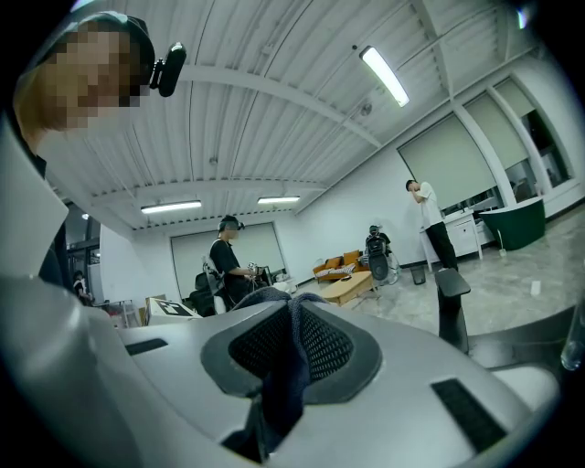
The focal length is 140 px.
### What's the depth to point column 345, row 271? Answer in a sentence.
The range from the camera to point column 345, row 271 is 320.8 centimetres.

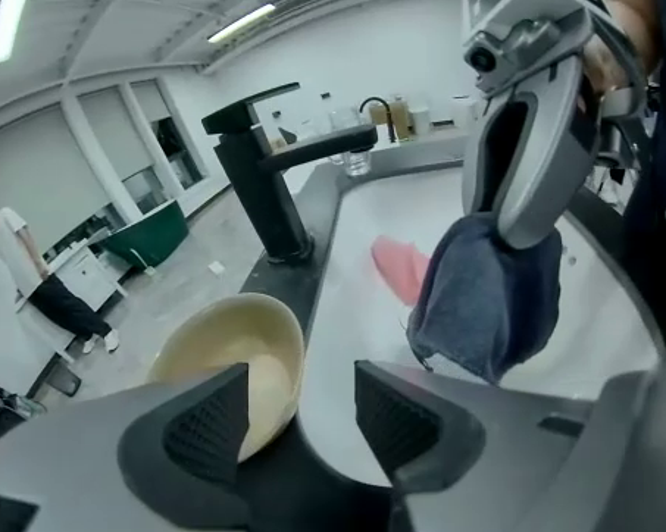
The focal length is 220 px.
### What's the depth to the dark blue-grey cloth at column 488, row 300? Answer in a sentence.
The range from the camera to the dark blue-grey cloth at column 488, row 300 is 9.6 centimetres.

